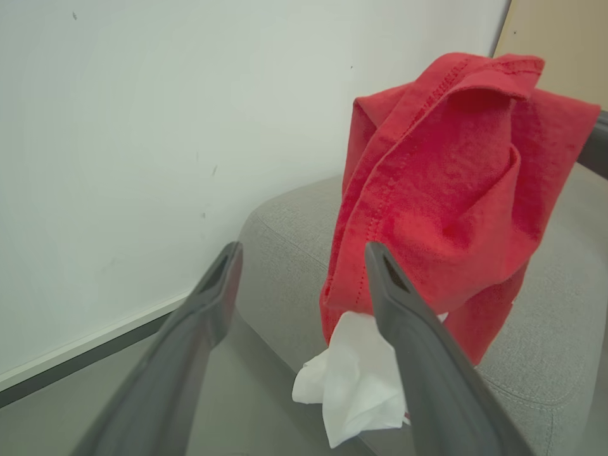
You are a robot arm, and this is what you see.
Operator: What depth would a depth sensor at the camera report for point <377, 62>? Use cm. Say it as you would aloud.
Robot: eighty-two centimetres
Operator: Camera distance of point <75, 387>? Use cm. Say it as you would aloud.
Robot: fifty-two centimetres
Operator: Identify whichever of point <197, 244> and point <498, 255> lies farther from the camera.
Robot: point <197, 244>
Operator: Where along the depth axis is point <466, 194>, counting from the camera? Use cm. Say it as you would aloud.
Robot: fifteen centimetres
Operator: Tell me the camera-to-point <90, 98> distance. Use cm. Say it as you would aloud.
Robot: forty-three centimetres
